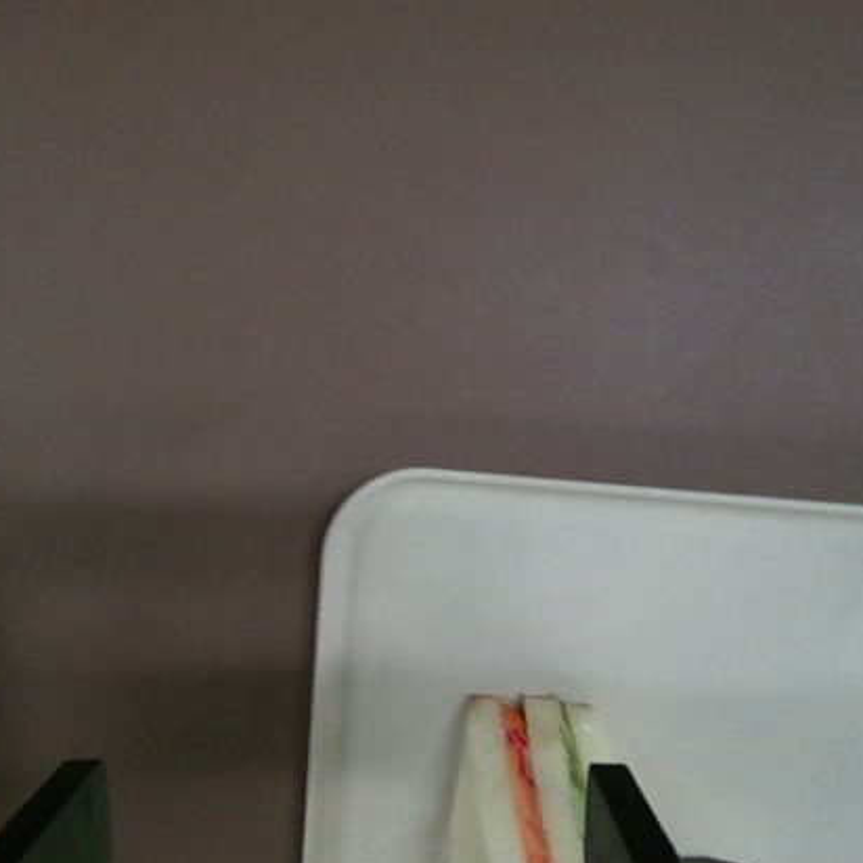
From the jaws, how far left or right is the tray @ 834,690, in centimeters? Around 16.8 centimeters right.
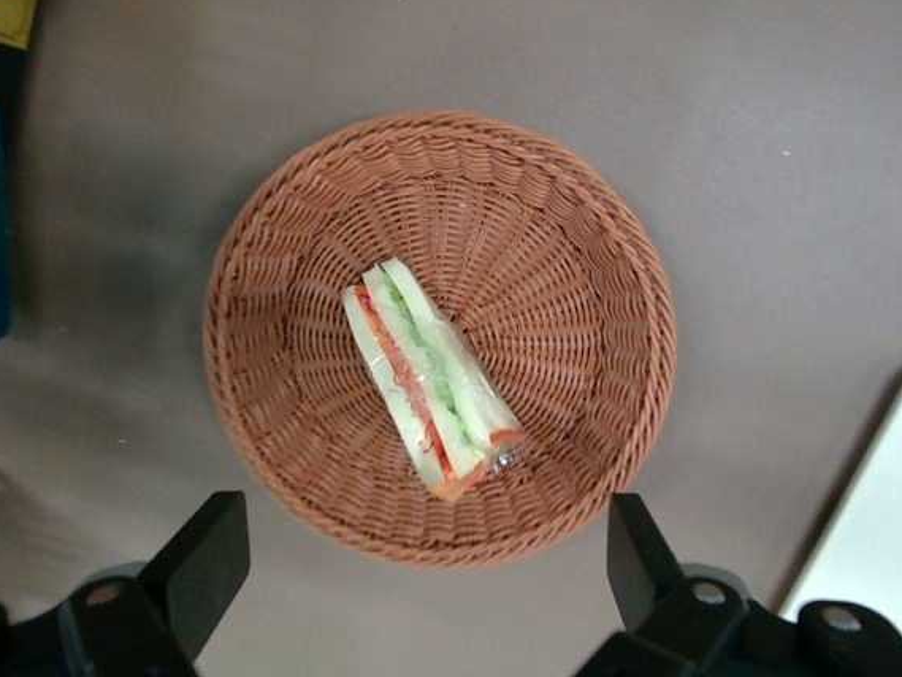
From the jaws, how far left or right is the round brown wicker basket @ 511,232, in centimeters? Around 3.5 centimeters right.
